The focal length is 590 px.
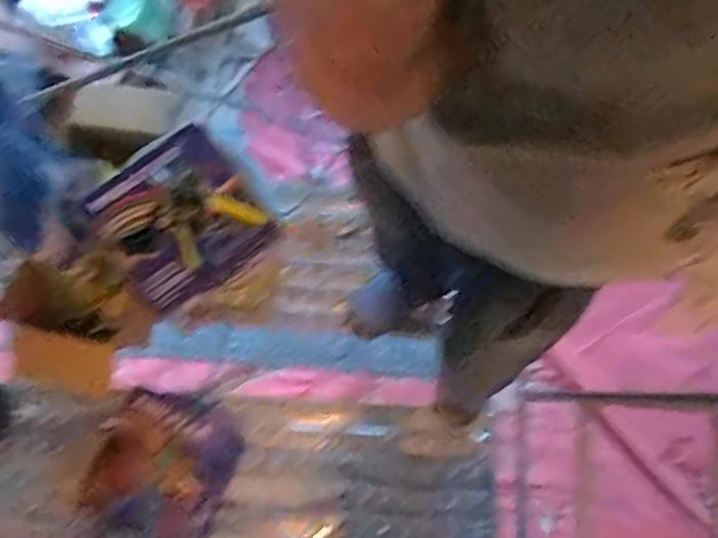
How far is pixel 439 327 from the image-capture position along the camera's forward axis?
1452mm

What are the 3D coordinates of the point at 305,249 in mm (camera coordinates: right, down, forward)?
(-137, -51, 1501)

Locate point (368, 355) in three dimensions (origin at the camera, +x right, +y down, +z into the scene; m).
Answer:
(0.024, 0.215, 1.457)

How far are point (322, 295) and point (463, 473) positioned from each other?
54.6 cm

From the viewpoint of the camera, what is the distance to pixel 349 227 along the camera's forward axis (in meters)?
1.514

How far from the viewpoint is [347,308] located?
1.489 metres

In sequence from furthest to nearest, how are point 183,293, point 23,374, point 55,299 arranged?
point 23,374 → point 55,299 → point 183,293

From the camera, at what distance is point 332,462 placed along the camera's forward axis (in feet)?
4.569

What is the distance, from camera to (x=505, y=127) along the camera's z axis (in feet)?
1.125

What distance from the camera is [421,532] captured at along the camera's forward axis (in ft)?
4.387

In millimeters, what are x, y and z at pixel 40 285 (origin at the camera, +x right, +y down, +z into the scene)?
(-701, 37, 1290)

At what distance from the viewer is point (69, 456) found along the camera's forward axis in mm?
1437

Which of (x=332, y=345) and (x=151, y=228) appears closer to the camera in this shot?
(x=151, y=228)

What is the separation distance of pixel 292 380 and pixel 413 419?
0.311 meters

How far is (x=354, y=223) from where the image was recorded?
59.54 inches

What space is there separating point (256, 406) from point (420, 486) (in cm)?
43.5

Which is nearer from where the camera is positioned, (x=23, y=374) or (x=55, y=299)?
(x=55, y=299)

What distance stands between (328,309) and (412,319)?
214 millimetres

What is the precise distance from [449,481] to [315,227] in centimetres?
69.7

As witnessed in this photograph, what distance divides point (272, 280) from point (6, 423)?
0.731 metres

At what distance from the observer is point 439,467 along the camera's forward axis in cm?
137.7

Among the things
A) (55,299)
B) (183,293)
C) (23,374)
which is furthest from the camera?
(23,374)

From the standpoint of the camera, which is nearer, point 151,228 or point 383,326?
point 151,228
